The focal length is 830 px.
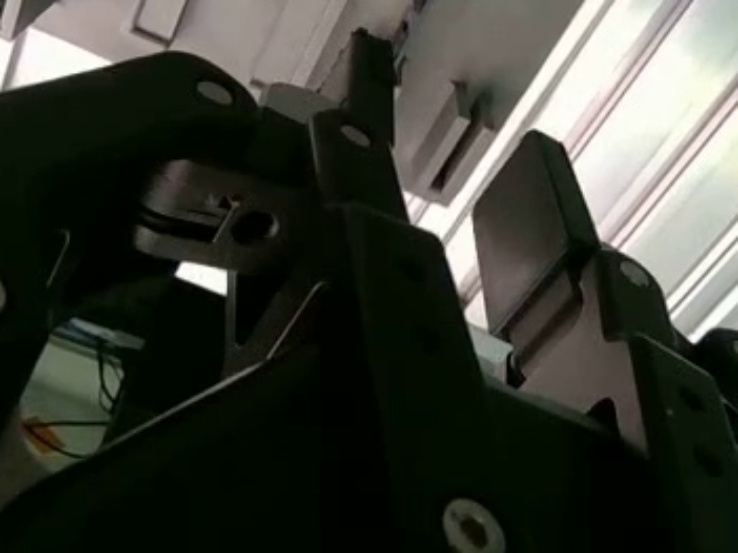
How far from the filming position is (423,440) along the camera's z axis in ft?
0.234

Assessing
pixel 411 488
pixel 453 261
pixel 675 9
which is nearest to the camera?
pixel 411 488

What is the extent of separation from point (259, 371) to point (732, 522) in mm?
47

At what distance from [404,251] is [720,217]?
27.3 centimetres

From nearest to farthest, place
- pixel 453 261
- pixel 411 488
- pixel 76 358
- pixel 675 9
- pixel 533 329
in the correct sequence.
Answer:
pixel 411 488, pixel 533 329, pixel 675 9, pixel 453 261, pixel 76 358

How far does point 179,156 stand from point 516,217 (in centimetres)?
6.4

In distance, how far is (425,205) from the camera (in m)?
0.333

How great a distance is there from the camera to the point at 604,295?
11.4 cm

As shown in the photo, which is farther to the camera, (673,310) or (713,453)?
(673,310)

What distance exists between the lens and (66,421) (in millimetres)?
1432

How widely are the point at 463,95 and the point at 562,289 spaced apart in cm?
18.0

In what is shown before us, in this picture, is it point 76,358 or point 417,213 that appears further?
point 76,358

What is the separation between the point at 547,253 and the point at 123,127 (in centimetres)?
6.6

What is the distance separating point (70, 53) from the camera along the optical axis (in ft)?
0.983

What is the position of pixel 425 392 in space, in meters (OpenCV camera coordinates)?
(0.005, 0.010, 0.076)

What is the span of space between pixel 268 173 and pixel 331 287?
23mm

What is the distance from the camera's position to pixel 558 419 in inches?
3.59

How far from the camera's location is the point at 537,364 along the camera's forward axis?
4.85 inches

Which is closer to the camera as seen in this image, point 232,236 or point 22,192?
point 22,192

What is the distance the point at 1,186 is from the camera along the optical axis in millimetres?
79

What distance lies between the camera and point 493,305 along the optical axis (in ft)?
0.450

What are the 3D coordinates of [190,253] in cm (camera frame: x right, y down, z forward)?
(-2.2, -0.3, 10.5)

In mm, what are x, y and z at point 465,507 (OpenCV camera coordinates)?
(8, 18, 68)
